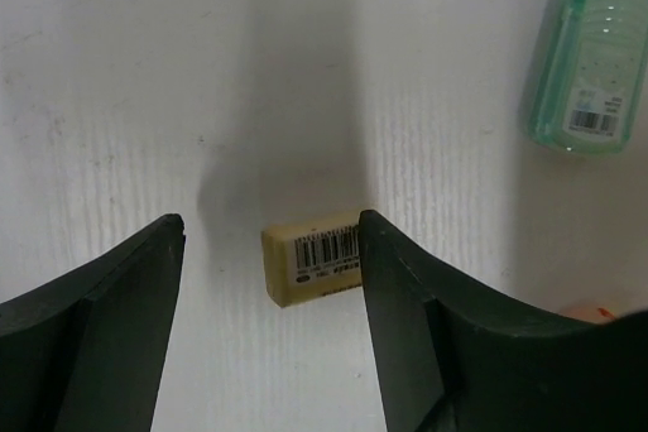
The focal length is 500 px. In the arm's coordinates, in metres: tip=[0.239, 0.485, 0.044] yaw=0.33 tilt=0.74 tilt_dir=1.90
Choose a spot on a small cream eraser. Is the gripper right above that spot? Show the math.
Small cream eraser: at (311, 259)
Where the gripper would land: (272, 211)
Gap right in the picture ≈ 0.012 m
Gap up in the picture ≈ -0.011 m
Picture right, in the arm's axes = (cos(yaw), sin(yaw)) = (cos(0.33), sin(0.33)) = (0.946, 0.324)
Picture up, in the arm's axes = (-sin(yaw), cos(yaw)) = (-0.324, 0.946)
Move = gap right × picture right + gap up × picture up = 0.012 × (0.946, 0.324) + (-0.011) × (-0.324, 0.946) = (0.015, -0.007) m
New position = tip + move = (0.239, 0.485) + (0.015, -0.007) = (0.254, 0.478) m
Length of the move = √(0.015² + (-0.007)²) = 0.017 m
Lined up (within 0.02 m)? 0.017 < 0.02, so yes
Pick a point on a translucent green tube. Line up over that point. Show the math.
Translucent green tube: at (600, 18)
Where the gripper would land: (272, 211)
Gap right in the picture ≈ 0.094 m
Gap up in the picture ≈ 0.059 m
Picture right, in the arm's axes = (cos(yaw), sin(yaw)) = (cos(0.33), sin(0.33)) = (0.946, 0.324)
Picture up, in the arm's axes = (-sin(yaw), cos(yaw)) = (-0.324, 0.946)
Move = gap right × picture right + gap up × picture up = 0.094 × (0.946, 0.324) + 0.059 × (-0.324, 0.946) = (0.070, 0.086) m
New position = tip + move = (0.239, 0.485) + (0.070, 0.086) = (0.309, 0.571) m
Length of the move = √(0.070² + 0.086²) = 0.111 m
Lined up already (within 0.02 m)? 0.111 ≥ 0.02, so no
